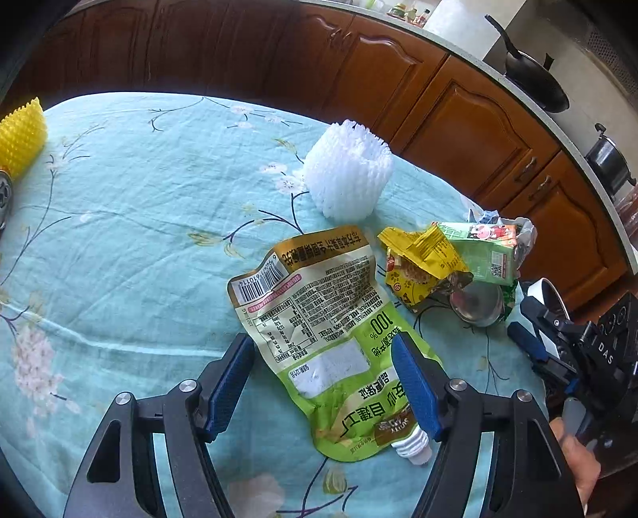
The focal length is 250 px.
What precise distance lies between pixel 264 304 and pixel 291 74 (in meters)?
1.312

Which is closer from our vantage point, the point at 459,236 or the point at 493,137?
the point at 459,236

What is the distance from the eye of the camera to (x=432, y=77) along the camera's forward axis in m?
0.565

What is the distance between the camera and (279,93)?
1059mm

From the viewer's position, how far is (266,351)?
4.66 inches

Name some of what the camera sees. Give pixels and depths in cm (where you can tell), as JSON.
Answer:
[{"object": "silver-lined bag", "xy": [526, 238], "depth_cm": 16.0}, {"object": "yellow wrapper", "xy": [423, 262], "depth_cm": 14.6}, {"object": "yellow foam net", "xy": [21, 139]}, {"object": "desk", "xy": [131, 246], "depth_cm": 12.0}, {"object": "flat green spouted pouch", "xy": [339, 350], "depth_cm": 12.4}, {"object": "green carton", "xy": [486, 251], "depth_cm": 15.1}]

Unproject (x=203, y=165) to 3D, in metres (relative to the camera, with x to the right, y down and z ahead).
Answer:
(-0.100, -0.091, 0.175)

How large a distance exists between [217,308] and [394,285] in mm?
120

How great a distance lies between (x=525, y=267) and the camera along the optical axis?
0.626m

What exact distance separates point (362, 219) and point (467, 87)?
0.744m

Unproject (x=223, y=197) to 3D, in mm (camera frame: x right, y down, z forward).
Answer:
(-74, -56, 167)

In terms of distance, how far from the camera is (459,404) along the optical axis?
0.063 meters

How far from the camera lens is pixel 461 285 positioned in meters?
0.160

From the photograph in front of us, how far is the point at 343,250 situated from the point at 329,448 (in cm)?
10.9

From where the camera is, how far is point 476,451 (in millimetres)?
43

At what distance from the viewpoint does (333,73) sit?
2.642 ft

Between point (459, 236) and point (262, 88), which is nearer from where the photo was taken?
point (459, 236)

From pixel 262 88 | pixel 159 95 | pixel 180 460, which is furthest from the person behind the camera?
pixel 262 88
